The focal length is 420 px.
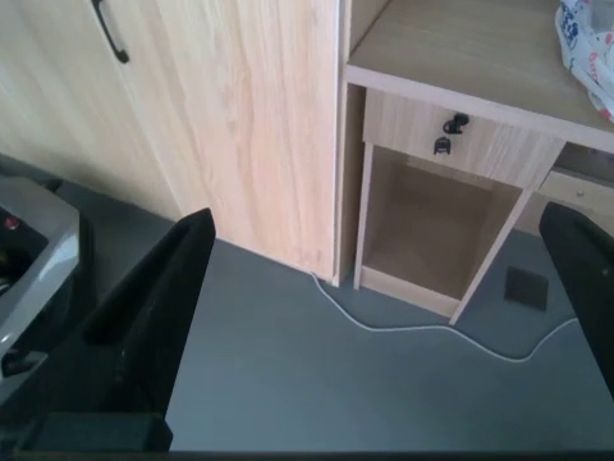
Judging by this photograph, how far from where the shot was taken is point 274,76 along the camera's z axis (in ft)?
2.165

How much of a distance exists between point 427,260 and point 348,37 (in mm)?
624

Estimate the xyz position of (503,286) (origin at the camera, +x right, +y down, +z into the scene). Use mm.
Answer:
(536, 153, 1119)

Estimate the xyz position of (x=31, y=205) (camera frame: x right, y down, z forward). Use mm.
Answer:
(-637, -57, 1022)

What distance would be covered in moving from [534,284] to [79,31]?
3.868ft

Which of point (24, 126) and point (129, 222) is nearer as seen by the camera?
point (24, 126)

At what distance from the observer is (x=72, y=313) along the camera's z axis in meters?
0.982

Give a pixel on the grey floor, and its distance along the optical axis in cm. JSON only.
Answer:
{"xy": [273, 372], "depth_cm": 102.2}

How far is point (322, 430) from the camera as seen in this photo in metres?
0.941

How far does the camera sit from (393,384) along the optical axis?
0.993 m

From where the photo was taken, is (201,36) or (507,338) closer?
(201,36)

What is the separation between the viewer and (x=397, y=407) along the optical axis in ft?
3.158

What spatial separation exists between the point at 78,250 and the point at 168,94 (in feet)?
1.383

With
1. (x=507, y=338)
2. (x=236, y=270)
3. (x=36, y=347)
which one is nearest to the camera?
(x=36, y=347)

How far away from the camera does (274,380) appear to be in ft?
3.312

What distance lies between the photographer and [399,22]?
65.1 cm

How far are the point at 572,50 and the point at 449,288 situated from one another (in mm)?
595

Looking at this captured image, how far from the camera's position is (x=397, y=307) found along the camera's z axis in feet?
3.621
